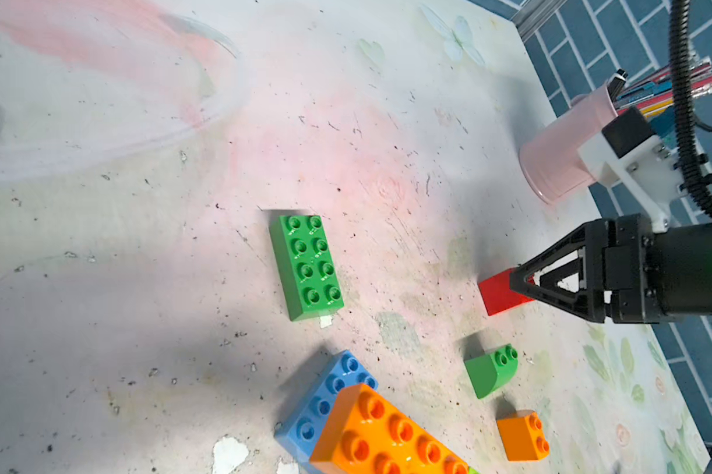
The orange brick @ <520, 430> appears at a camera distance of 31.3cm.
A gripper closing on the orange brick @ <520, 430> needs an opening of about 3.3cm.
